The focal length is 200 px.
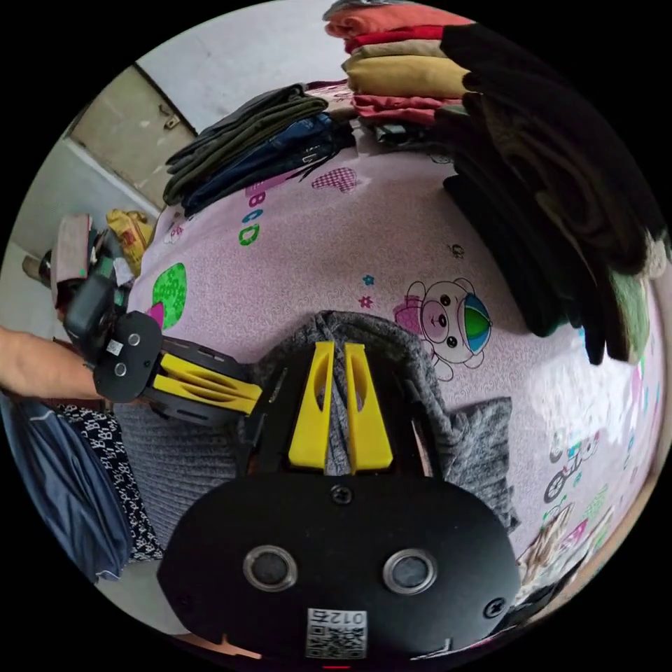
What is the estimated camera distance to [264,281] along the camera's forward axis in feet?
1.050

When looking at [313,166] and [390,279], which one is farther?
[313,166]

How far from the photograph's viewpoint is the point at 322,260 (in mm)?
311

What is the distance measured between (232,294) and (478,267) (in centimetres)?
43.2

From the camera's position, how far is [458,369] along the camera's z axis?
234mm

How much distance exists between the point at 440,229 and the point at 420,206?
69 millimetres

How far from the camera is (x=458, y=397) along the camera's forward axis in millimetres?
225

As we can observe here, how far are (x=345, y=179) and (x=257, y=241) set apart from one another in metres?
0.250

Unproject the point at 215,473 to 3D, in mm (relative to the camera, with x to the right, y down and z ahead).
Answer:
(-182, 202, 230)

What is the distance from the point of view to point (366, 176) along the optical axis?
0.357 m

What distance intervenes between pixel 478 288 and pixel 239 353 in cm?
39.3

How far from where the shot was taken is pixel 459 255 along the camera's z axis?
0.271m

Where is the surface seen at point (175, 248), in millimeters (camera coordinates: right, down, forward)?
(-460, -269, 424)

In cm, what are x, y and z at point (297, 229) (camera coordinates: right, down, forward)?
(-7.0, -21.6, 34.1)

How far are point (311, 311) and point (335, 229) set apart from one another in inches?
6.53

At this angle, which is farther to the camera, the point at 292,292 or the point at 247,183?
the point at 247,183

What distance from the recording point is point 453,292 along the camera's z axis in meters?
0.260

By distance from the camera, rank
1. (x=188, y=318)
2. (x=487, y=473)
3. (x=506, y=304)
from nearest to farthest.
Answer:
(x=487, y=473) < (x=506, y=304) < (x=188, y=318)

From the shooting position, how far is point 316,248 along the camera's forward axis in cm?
32.0

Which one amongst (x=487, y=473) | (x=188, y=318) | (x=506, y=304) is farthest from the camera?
(x=188, y=318)

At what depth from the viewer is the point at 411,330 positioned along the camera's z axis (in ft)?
0.846

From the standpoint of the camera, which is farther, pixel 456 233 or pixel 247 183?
pixel 247 183

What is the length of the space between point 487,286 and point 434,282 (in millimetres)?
94
